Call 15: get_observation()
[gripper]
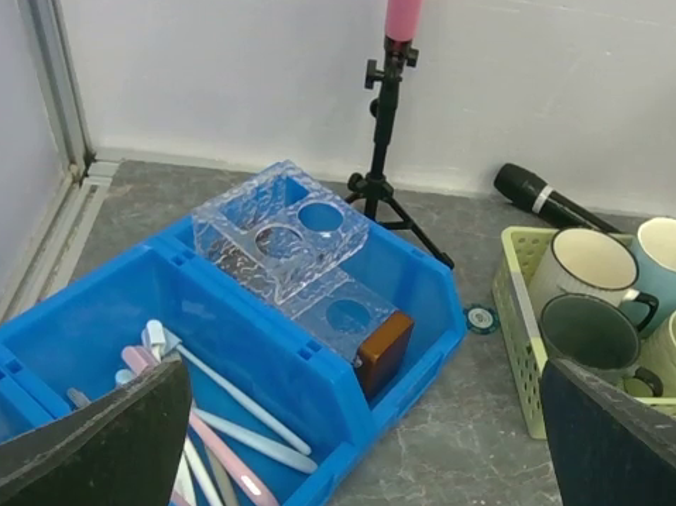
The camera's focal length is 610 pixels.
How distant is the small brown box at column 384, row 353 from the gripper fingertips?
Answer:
about 0.358 m
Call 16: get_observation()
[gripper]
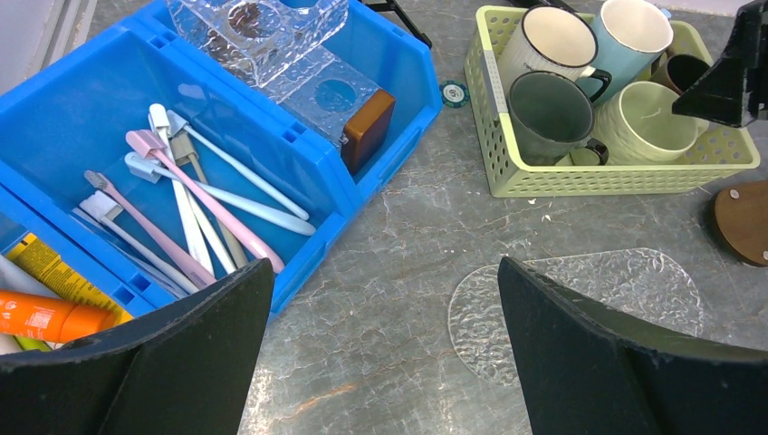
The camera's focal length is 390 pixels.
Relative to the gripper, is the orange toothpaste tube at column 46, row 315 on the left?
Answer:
yes
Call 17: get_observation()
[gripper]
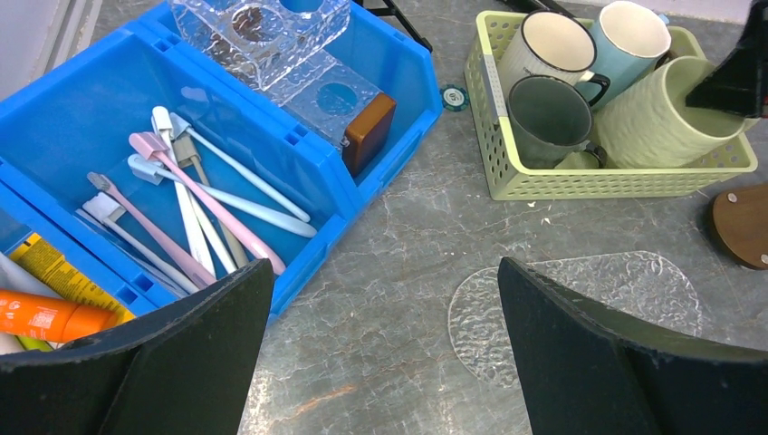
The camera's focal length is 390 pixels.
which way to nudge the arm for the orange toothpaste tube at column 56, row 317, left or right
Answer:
left
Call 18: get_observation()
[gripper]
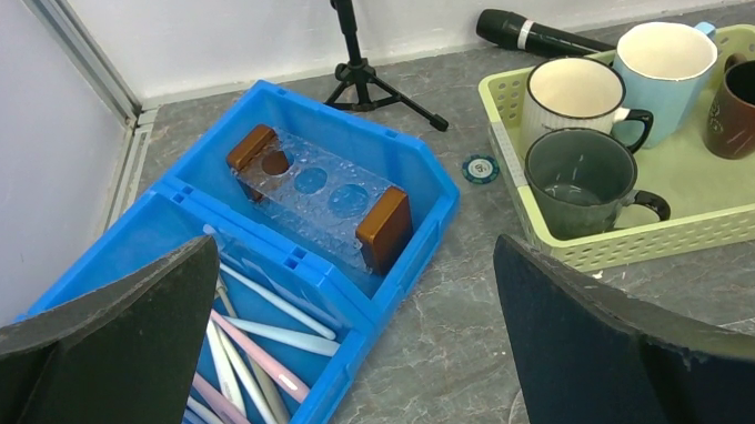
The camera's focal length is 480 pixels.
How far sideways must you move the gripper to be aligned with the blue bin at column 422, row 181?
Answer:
right 0.061 m
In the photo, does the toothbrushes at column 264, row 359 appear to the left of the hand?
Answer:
yes
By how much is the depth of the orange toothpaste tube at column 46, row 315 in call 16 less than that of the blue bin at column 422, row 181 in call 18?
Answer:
0.188 m
